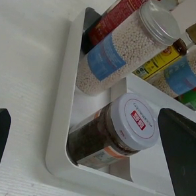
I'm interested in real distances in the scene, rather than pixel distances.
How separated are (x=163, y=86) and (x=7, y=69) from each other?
0.911 ft

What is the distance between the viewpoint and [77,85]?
0.37 m

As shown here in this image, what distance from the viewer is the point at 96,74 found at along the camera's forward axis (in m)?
0.34

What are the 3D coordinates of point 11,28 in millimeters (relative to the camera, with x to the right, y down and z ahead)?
(-117, -95, 342)

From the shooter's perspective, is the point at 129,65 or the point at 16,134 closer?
the point at 16,134

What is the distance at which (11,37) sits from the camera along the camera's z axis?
0.34 meters

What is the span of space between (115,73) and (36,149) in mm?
136

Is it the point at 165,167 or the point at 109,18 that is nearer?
the point at 109,18

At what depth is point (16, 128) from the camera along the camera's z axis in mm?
284

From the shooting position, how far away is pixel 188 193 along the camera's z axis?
106 millimetres

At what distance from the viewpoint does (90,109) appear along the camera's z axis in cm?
37.0

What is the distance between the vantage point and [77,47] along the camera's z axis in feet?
1.16

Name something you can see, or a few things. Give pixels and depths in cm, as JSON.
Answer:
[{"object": "white-lidded jar", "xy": [133, 122], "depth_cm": 26.3}]

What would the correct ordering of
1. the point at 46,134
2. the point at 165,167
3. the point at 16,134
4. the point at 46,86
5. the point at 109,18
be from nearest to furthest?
1. the point at 16,134
2. the point at 46,134
3. the point at 46,86
4. the point at 109,18
5. the point at 165,167

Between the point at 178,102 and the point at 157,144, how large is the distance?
3.85 inches

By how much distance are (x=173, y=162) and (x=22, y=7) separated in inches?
13.19

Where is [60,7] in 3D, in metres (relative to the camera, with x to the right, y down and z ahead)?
(-0.064, -0.157, 0.435)

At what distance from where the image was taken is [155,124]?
286mm
